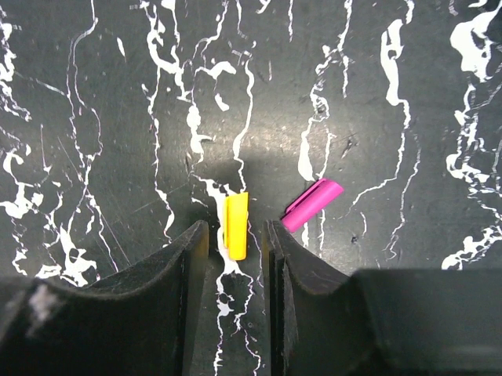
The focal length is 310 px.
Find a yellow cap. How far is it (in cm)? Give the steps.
Pixel: (236, 204)
Opposite edges: (234, 259), (236, 194)
Size in pixels = √((236 - 234)² + (259 - 194)²) = 65 px
Physical size ≈ 4.0 cm
Distance from the camera = focal length · physical size / size in pixels = 310 · 4.0 / 65 = 19.1 cm
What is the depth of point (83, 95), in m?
0.187
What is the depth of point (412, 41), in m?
0.193
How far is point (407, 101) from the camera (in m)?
0.196
